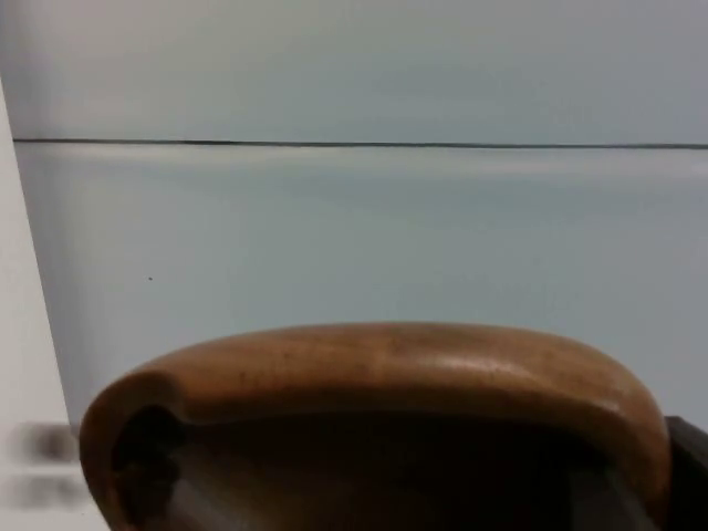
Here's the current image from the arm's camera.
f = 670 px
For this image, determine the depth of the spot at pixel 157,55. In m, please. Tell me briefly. I'd estimate 0.481 meters.
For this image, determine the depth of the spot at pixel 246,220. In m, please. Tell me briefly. I'd estimate 0.515 meters.
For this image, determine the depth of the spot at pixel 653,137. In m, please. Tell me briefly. I'd estimate 0.453 meters.
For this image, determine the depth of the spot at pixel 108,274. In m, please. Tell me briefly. I'd estimate 0.560 meters.
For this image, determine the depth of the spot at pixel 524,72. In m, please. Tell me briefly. I'd estimate 0.446 meters.
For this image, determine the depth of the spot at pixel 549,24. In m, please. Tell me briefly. I'd estimate 0.436 meters.
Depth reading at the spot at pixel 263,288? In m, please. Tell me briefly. Around 0.533 meters.
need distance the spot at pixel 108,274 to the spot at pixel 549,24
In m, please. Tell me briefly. Just about 0.384 meters.
